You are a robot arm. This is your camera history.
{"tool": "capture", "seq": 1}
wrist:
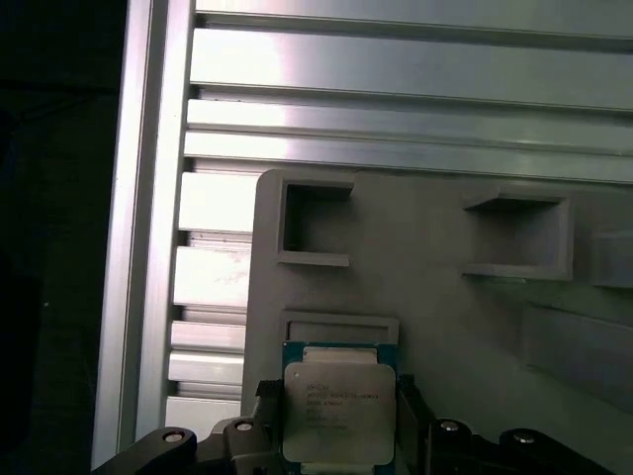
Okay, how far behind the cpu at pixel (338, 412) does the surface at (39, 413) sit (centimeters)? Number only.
88.3
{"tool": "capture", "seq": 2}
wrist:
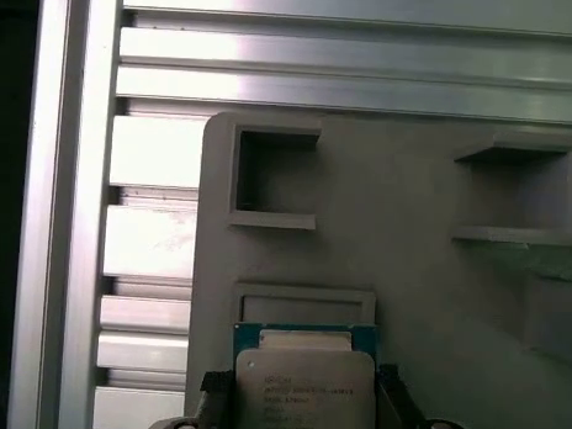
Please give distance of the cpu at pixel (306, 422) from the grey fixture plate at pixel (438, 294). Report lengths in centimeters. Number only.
8.9
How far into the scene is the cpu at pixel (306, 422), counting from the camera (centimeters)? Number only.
14.9
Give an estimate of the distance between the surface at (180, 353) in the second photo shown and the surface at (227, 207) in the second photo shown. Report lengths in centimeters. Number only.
8.2
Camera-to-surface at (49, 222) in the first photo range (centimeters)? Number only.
105.4
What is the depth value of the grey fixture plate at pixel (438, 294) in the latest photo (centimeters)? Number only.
21.0
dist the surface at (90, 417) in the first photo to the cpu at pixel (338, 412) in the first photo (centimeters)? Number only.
114.2
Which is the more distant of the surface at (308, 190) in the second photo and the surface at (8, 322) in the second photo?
surface at (8, 322) in the second photo
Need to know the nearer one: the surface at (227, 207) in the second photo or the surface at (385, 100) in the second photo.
surface at (227, 207) in the second photo
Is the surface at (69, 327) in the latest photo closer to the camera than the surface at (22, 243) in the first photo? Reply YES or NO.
YES
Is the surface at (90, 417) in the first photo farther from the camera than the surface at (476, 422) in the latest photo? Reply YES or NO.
YES
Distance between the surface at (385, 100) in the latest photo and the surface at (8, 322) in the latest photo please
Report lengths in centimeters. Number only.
107.8
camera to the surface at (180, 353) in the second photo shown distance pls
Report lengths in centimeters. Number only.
21.5
